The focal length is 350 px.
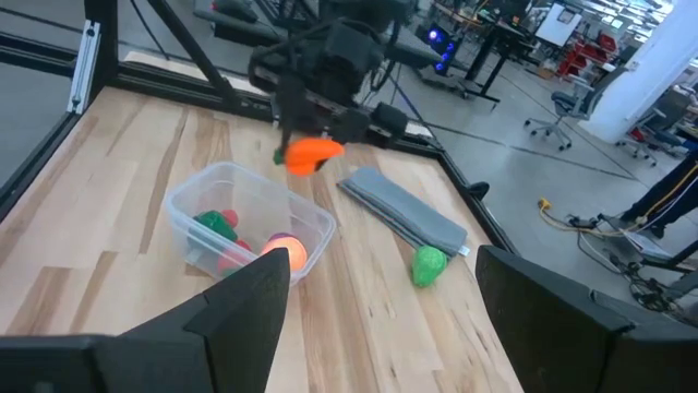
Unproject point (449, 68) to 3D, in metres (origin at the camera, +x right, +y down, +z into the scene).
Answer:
(1.434, -1.882, 5.065)

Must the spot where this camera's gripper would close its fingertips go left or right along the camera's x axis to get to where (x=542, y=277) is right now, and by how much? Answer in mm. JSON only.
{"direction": "right", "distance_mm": 34}

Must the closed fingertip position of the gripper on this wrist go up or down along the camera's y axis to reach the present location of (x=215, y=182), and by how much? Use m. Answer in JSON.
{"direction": "up", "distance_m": 0.039}

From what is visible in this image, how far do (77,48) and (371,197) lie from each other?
1.955ft

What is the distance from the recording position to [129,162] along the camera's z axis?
50.5 centimetres

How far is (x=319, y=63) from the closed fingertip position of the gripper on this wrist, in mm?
298

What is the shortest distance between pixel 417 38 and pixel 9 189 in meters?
1.252

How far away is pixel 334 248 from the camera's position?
52.5cm

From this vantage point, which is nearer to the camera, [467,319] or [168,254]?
[168,254]

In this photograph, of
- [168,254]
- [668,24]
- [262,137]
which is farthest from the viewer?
[668,24]

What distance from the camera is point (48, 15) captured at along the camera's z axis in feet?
8.801

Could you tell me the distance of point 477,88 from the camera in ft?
16.549

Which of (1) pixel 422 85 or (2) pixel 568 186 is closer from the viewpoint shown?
(2) pixel 568 186

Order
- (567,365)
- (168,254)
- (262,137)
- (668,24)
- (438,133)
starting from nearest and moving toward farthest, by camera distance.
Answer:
(567,365) < (168,254) < (262,137) < (438,133) < (668,24)

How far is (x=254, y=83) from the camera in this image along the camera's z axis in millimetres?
408

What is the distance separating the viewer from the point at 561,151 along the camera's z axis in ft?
15.234

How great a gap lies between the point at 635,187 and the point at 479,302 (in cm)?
538.9

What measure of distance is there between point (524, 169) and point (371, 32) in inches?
146.82

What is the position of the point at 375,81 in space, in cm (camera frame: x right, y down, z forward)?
(11.4, -52.3, 156.9)

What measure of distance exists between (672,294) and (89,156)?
3.536 metres

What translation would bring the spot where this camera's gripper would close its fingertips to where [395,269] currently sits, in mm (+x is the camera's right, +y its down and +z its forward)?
(58, 87, 427)

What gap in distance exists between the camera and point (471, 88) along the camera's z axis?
16.242 ft

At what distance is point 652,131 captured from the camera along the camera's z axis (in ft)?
15.838

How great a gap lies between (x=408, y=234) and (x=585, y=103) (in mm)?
5090

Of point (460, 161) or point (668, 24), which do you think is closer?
point (460, 161)

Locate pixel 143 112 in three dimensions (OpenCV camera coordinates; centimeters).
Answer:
(-35.8, -14.9, 60.8)

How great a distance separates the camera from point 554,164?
13.654ft
